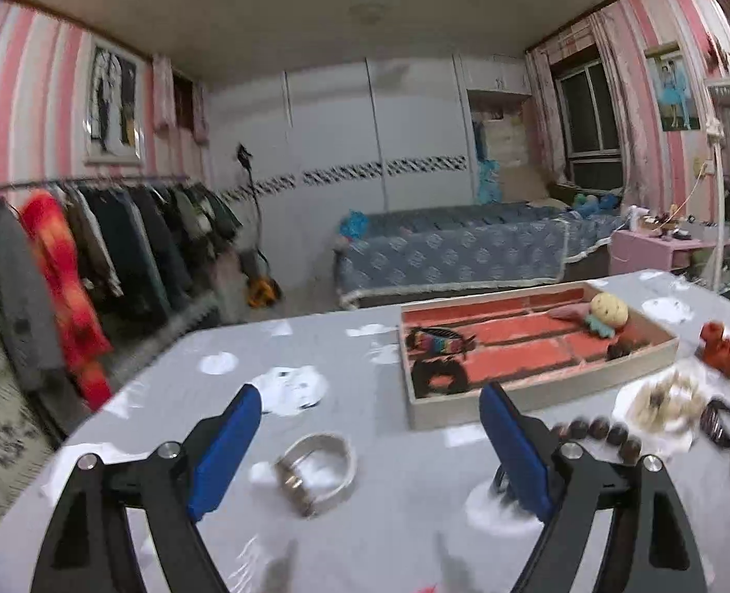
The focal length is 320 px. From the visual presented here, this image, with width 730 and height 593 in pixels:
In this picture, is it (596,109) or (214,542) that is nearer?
(214,542)

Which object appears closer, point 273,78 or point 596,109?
point 596,109

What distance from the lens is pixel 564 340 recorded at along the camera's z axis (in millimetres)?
359

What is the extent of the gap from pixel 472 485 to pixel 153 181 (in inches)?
94.38

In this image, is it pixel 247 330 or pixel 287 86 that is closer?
pixel 247 330

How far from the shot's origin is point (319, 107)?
3.064m

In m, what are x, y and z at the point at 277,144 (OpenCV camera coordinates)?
(-0.979, -1.691, 3.182)

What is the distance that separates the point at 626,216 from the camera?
5.148 ft

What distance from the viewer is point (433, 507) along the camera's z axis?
186 millimetres

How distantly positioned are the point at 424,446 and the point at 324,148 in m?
3.488

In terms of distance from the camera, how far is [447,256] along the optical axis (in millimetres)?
1562

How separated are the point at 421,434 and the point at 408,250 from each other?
1.343m

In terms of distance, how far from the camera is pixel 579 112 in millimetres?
2445

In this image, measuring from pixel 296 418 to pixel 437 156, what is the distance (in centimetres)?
352.5

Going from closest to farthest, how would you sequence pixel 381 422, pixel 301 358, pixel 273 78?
pixel 381 422 < pixel 301 358 < pixel 273 78

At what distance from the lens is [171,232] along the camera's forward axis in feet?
5.337

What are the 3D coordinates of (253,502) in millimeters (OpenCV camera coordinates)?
(-88, 162, 202)

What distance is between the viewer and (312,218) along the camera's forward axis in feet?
11.337

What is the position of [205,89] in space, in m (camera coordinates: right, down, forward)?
(-1.865, -2.414, 2.810)

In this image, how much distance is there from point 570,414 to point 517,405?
0.057 metres

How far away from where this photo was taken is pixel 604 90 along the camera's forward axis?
189.3 cm

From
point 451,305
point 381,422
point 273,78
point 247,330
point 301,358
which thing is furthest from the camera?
point 273,78

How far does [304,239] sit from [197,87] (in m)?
2.279
